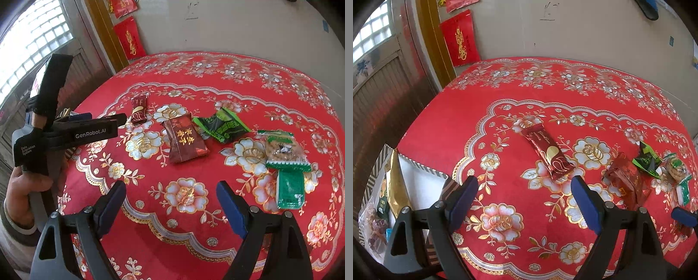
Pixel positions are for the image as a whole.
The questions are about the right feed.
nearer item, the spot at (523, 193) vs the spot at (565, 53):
The spot at (523, 193).
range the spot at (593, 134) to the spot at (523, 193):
140 mm.
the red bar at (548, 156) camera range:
159 mm.
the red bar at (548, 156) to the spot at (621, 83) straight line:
367 mm.
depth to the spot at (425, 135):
217 mm.
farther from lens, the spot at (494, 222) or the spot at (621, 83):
The spot at (621, 83).
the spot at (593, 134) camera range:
190 mm.
